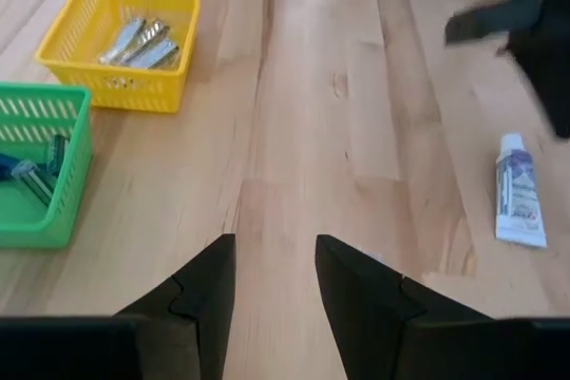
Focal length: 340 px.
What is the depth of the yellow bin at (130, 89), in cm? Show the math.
True span ≈ 11.5 cm
Edge pixels: (41, 43), (190, 57)
Apparent span = √((190 − 41)² + (57 − 43)²) = 150 px
Distance from the camera = focal length × true span ÷ apparent span = 340 × 11.5 ÷ 150 = 26.1 cm
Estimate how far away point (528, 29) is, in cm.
20.7
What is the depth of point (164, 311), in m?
0.062
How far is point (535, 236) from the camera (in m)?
0.267
